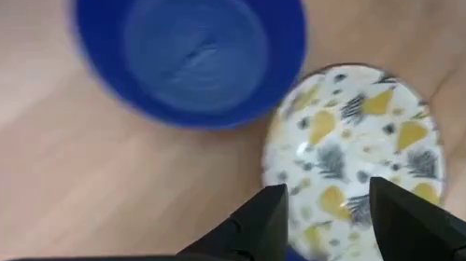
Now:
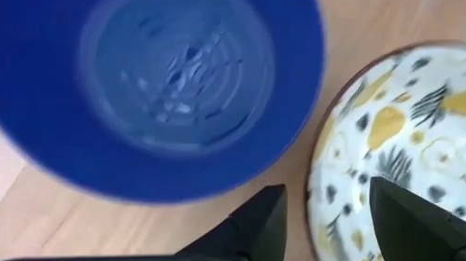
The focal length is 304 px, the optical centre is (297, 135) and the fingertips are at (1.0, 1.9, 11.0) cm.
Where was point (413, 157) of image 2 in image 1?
[345, 150]
